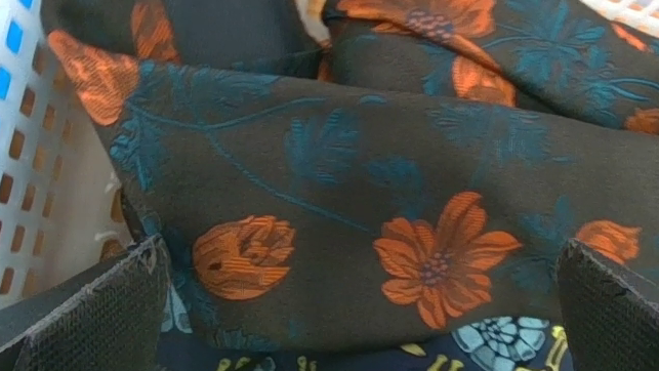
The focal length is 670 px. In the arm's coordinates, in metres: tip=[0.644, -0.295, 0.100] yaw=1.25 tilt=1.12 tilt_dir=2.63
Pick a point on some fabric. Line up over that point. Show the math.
Fabric: pixel (367, 170)
Going straight down, the gripper lands at: (329, 261)
Gap right in the picture ≈ 0.006 m
Gap up in the picture ≈ 0.022 m
Picture right, in the arm's axes = (cos(yaw), sin(yaw)) = (cos(1.25), sin(1.25)) = (0.315, 0.949)
Picture up, in the arm's axes = (-sin(yaw), cos(yaw)) = (-0.949, 0.315)
Move = gap right * picture right + gap up * picture up = 0.006 * (0.315, 0.949) + 0.022 * (-0.949, 0.315) = (-0.019, 0.013) m
Goal = tip + move = (0.644, -0.295) + (-0.019, 0.013) = (0.625, -0.282) m
Length of the move = sqrt((-0.019)^2 + 0.013^2) = 0.023 m
Lined up already (within 0.02 m)? 0.023 >= 0.02, so no
